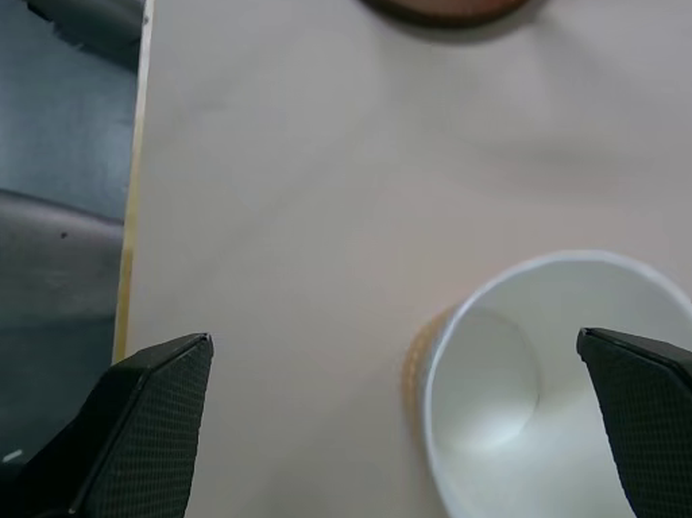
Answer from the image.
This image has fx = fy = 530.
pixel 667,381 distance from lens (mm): 76
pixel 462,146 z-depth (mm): 218
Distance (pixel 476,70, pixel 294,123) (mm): 78
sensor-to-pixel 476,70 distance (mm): 222
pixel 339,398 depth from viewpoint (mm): 198
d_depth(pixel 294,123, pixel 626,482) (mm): 126
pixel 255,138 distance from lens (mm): 209
